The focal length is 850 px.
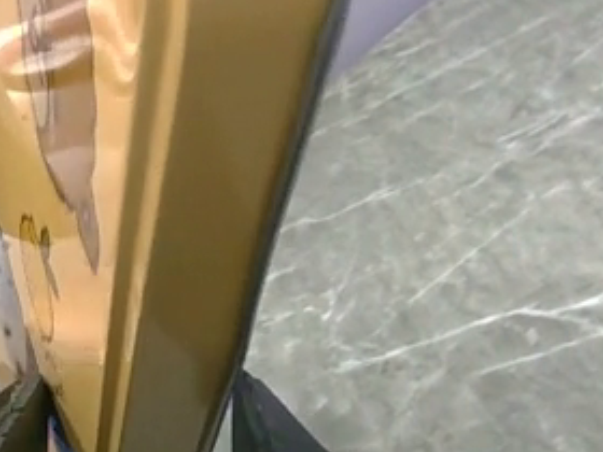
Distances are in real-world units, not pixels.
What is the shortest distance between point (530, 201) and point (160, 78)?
40.6cm

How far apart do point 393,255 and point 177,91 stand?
43.5cm

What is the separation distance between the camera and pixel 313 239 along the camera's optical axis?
57.0 centimetres

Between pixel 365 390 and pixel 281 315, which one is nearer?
pixel 365 390

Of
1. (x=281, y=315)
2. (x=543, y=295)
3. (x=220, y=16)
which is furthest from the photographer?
(x=281, y=315)

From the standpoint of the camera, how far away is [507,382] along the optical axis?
0.391 m

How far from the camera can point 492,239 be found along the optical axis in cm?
46.1

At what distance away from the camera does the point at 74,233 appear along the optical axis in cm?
10.4

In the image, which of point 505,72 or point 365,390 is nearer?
point 365,390

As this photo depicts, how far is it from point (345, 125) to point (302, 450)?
0.548 metres

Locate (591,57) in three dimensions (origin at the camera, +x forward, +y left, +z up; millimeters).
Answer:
(509, -159, 93)

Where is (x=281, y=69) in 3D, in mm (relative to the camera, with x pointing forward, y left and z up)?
(78, 2, 14)

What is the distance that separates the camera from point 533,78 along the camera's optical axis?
53.0cm

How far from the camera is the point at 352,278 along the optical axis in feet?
1.690

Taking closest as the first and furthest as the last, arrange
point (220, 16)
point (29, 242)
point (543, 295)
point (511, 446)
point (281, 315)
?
point (220, 16), point (29, 242), point (511, 446), point (543, 295), point (281, 315)

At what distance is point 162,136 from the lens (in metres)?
0.079

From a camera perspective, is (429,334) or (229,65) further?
(429,334)

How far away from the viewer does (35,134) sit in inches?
4.43

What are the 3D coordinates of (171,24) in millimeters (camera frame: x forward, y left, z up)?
(73, 11, 17)

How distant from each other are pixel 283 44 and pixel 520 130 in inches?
17.64

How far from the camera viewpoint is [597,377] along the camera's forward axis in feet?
1.192
